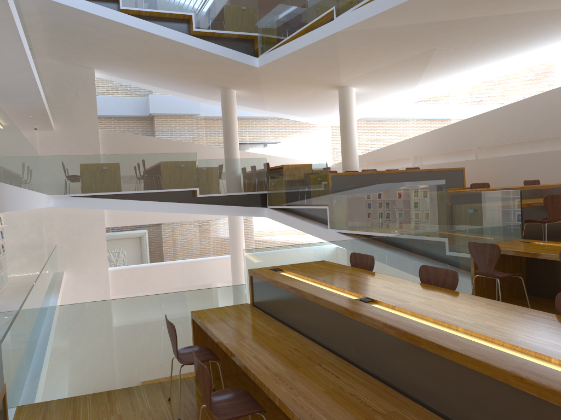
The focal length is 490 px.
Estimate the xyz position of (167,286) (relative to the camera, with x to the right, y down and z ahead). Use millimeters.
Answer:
(-3412, 2316, 14722)

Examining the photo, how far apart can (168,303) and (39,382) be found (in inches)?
45.9

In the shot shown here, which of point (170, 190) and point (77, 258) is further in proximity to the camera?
point (77, 258)

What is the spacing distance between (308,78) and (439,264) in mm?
7667

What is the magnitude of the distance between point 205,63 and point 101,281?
6889mm

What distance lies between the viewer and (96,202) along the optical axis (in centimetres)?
976

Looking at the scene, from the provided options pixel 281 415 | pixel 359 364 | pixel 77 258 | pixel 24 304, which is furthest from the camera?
pixel 77 258

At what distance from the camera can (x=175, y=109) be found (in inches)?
590

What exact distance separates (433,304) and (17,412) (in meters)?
3.25

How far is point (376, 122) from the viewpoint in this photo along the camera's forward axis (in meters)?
14.4

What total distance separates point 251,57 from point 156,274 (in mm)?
7181

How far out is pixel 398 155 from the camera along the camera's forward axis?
1334cm

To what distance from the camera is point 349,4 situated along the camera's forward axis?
7.89m

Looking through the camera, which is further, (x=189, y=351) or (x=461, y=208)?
(x=461, y=208)

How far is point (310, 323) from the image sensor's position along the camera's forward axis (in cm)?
320

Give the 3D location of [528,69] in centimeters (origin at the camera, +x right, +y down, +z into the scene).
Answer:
(486, -275, 950)

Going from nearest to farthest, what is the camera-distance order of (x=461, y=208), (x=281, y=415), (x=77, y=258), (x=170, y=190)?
(x=281, y=415)
(x=461, y=208)
(x=170, y=190)
(x=77, y=258)

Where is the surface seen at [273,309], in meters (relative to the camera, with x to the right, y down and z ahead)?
(-0.05, 0.78, 3.82)

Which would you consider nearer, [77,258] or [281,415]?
[281,415]

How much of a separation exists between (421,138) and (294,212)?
4242 mm

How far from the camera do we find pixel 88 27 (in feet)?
34.3

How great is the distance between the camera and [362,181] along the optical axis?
30.0ft

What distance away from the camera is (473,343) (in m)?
2.01
